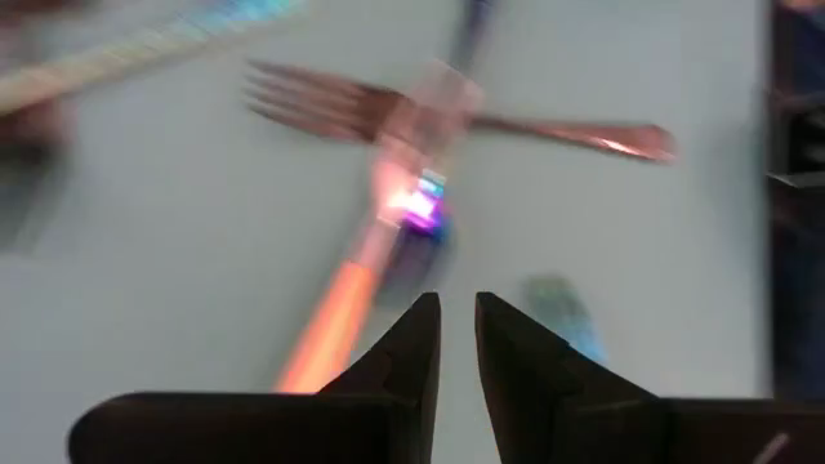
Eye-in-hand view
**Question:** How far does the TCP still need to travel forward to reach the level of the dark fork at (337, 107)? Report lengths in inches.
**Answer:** approximately 3.7 inches

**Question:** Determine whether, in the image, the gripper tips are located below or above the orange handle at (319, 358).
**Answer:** above

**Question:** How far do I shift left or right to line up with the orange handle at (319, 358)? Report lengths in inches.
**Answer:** left by 2.0 inches

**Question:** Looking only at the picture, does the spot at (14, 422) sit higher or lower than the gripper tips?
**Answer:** lower

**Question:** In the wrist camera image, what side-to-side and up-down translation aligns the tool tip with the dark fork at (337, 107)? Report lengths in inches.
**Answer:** left by 1.8 inches, up by 1.8 inches

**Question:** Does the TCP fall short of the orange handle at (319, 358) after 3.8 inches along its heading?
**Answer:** no

